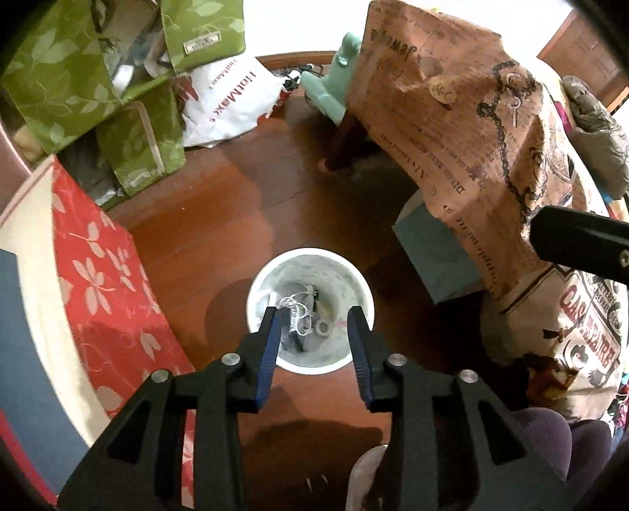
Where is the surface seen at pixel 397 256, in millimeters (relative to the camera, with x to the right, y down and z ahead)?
(215, 7, 607)

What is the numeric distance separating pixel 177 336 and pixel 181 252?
7.46 inches

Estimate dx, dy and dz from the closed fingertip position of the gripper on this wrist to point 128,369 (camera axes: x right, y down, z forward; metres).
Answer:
(-0.220, 0.103, 0.067)

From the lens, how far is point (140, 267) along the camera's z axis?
0.435 meters

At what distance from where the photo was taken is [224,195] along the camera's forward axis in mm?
560

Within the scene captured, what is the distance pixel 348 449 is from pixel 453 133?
65.2cm

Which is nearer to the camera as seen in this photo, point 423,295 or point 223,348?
point 223,348

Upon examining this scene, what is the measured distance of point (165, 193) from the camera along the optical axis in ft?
1.729

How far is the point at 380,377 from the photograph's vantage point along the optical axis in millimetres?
70

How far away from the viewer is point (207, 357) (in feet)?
1.441

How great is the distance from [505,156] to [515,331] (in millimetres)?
265

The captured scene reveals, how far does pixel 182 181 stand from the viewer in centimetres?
54.7

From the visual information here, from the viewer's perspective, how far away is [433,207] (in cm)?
26.3

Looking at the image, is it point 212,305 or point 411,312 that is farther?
point 411,312

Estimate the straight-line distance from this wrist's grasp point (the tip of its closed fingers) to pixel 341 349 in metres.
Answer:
0.271

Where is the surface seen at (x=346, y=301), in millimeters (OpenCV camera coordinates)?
(55, 84, 416)

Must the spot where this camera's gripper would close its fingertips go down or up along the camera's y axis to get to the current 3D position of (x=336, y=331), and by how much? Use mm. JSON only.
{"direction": "down", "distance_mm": 113}

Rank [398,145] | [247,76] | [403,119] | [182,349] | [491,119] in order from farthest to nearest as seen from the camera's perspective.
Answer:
[247,76] → [182,349] → [398,145] → [403,119] → [491,119]

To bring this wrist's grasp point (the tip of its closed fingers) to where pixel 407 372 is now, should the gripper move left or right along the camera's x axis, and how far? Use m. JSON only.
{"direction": "right", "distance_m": 0.030}

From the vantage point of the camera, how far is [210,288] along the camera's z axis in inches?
19.17

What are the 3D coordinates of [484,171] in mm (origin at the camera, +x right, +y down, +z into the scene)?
(193, -92, 213)

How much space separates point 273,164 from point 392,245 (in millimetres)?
384

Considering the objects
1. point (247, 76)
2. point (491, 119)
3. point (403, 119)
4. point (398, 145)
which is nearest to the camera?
point (491, 119)

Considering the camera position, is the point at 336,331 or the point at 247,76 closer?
the point at 336,331

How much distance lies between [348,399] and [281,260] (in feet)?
1.183

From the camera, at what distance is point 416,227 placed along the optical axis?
1.803 feet

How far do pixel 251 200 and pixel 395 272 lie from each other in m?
0.403
